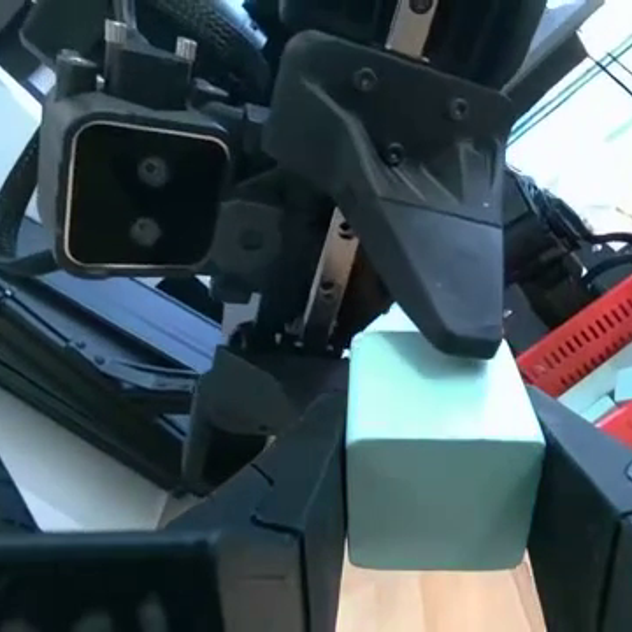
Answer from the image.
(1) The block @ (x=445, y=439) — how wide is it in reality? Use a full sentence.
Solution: The block @ (x=445, y=439) has a width of 1.1 inches.
